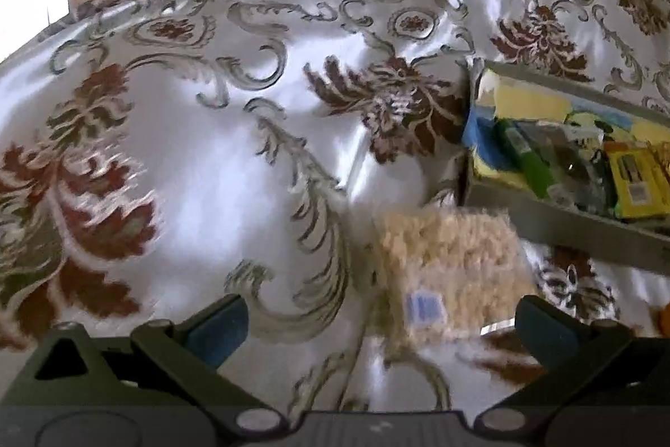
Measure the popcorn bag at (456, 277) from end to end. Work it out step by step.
True size ≈ 7.0 cm
Endpoints: (445, 208), (466, 337)
Size in the image = √((466 − 445)² + (337 − 208)²) = 131 px
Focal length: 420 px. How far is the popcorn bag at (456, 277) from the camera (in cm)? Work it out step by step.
Depth = focal length × true size ÷ size in the image = 420 × 7.0 ÷ 131 = 22.4 cm
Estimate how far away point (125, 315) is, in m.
0.158
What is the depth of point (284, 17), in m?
0.373
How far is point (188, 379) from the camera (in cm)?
6.8
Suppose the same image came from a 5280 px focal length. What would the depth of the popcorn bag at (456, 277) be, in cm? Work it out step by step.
Depth = focal length × true size ÷ size in the image = 5280 × 7.0 ÷ 131 = 282.1 cm
